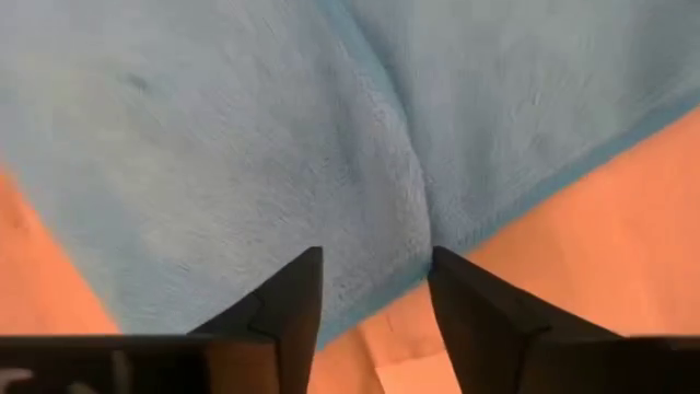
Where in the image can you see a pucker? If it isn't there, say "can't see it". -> x=410, y=164
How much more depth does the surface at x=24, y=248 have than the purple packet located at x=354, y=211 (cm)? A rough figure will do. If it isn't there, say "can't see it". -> can't see it
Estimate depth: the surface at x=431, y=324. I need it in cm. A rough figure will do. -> 12 centimetres.
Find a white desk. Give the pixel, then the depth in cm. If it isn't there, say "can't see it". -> can't see it
